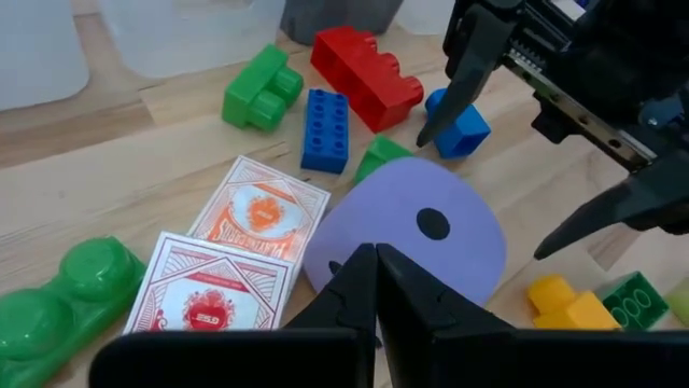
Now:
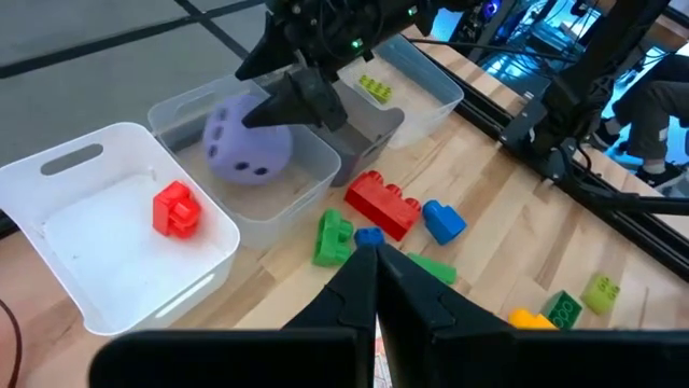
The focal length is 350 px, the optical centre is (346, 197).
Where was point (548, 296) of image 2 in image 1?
[607, 278]
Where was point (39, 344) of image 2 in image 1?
out of view
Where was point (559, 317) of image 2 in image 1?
[622, 309]
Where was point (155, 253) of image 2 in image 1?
out of view
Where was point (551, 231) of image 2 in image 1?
hidden
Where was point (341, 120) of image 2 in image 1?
moved
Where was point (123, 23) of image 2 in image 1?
out of view
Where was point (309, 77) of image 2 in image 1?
out of view
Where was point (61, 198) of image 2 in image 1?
out of view
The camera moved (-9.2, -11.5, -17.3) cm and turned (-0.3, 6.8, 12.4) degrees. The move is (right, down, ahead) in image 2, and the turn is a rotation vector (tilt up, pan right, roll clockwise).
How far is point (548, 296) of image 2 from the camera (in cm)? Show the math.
Match in image 1: (607, 278)
Lens distortion: small
Corrected for the turn = (607, 278) rotated by (0.3, -6.8, -12.4) degrees = (557, 221)
Disparity in y = 221 - 296 = -75 px
Pixels from centre = 221 - 197 = 24 px
Depth = (focal length · move down - pixels from centre · move ahead) / disparity = (350 · (-11.5) - 24 · (-17.3)) / (-75) = (-4025 - (-415.2)) / (-75) = -3609.8 / (-75) = 48.1 cm
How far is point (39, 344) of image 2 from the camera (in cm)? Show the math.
Match in image 1: out of view, so can't triangulate
Depth by eye ≈ 31.1 cm
